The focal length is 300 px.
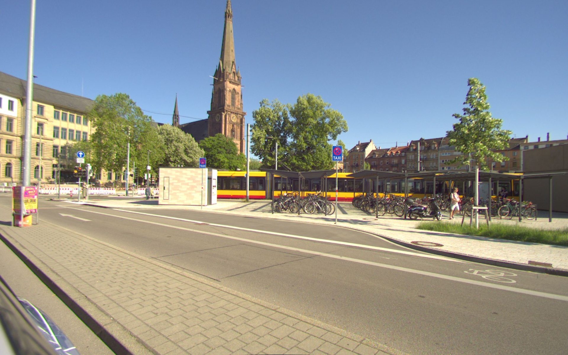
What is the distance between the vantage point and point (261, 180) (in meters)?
33.4

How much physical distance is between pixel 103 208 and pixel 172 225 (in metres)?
12.0

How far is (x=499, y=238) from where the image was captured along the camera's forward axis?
9.43m

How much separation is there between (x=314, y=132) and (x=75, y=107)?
2436 inches

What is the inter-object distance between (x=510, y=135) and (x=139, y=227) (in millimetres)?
14775

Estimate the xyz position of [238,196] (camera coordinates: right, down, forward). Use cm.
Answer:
(-469, 225, 3349)

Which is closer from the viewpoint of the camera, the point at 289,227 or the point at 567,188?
the point at 289,227

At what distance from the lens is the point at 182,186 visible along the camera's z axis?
72.9 ft

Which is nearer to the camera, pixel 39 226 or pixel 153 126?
pixel 39 226

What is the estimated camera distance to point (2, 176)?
5947 cm

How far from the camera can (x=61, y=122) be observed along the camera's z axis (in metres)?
70.2

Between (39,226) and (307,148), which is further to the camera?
(307,148)

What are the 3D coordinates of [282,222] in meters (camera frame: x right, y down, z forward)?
(0.12, 1.95, 13.03)

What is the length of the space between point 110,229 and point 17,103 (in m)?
74.2

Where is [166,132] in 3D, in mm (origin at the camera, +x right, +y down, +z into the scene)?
(-27967, -10647, 72634)

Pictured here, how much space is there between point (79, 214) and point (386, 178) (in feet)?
61.4

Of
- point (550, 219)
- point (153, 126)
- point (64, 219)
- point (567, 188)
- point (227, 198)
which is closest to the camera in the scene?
point (64, 219)

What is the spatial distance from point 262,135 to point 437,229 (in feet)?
168

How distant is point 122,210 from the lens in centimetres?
1933

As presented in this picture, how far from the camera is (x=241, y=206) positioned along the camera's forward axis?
2349 centimetres

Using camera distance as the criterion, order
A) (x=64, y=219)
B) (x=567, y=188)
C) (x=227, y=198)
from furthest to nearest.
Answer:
(x=227, y=198)
(x=567, y=188)
(x=64, y=219)

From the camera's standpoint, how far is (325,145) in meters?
59.5

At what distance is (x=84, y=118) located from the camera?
207ft
